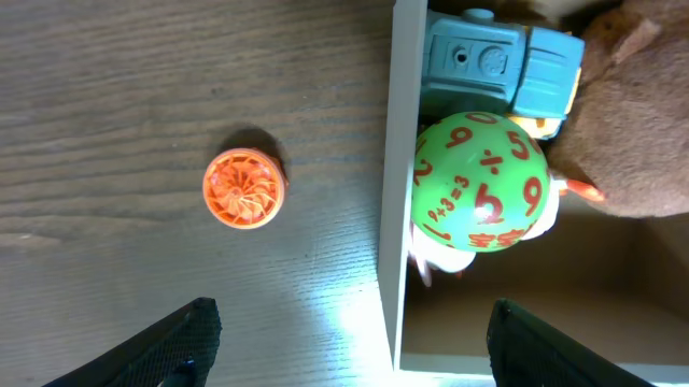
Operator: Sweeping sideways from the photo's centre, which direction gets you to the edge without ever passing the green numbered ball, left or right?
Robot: Left.
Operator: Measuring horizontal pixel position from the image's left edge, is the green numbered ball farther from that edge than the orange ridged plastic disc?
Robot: Yes.
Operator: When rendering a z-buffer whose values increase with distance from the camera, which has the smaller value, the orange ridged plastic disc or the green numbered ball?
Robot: The green numbered ball.
